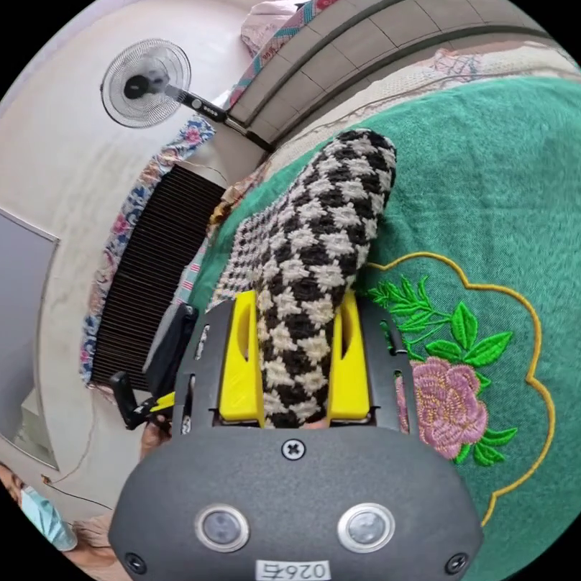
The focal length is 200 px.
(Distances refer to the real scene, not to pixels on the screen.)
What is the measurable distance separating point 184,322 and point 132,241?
651 millimetres

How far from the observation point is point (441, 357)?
0.109 m

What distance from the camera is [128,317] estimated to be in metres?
0.880

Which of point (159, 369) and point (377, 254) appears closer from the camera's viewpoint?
point (377, 254)

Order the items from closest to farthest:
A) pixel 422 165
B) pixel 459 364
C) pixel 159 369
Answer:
pixel 459 364 → pixel 422 165 → pixel 159 369

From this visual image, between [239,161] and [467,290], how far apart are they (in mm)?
1438

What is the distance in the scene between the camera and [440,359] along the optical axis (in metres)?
0.109

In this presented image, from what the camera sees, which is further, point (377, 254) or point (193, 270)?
point (193, 270)

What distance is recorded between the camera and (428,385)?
0.107 m

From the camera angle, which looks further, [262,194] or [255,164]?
[255,164]

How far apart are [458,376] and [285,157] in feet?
1.949

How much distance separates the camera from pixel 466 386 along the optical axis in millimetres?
87

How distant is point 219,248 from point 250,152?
3.049ft

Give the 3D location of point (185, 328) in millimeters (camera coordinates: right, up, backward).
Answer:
(-349, -124, -612)

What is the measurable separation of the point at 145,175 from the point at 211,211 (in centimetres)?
44.5

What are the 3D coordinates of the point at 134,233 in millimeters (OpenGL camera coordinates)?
(-822, 304, -866)

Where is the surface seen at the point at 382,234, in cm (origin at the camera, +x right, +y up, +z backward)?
(8.7, 5.4, -17.6)

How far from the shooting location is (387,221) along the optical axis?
0.175m

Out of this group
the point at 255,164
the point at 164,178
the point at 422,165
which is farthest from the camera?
the point at 255,164

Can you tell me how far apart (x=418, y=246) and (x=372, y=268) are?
0.154 ft

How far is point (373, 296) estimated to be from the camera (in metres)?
0.167

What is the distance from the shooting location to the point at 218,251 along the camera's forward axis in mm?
718

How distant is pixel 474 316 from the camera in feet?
0.319
